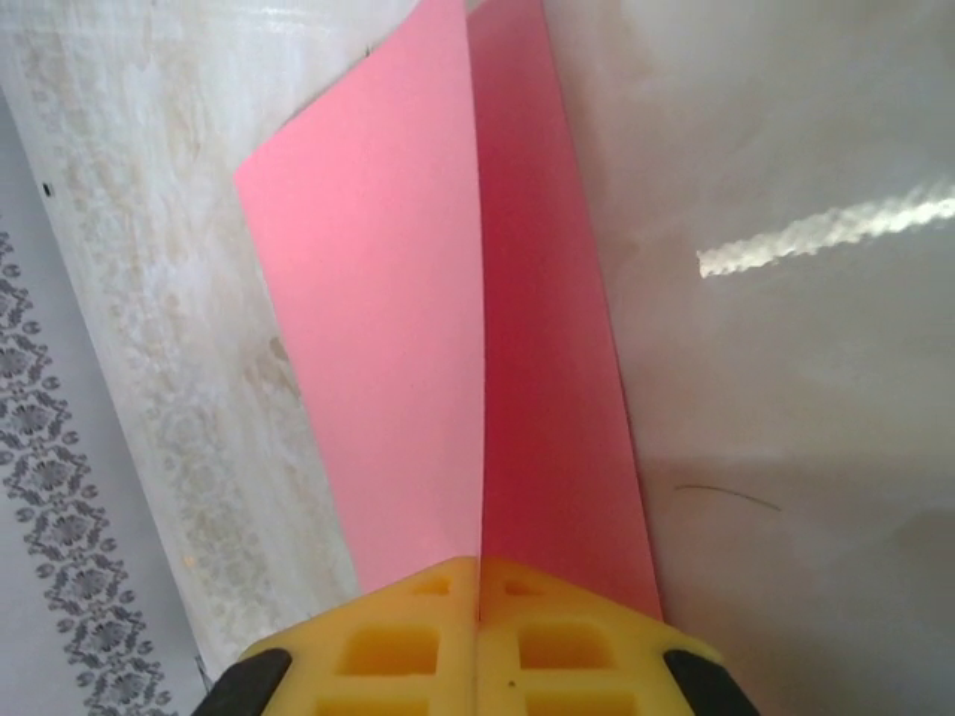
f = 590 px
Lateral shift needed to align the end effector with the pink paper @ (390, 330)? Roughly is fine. 2 centimeters left or so.
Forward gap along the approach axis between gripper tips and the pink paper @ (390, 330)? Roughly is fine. Approximately 4 centimeters.
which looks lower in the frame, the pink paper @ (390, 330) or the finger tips The finger tips are lower in the frame.
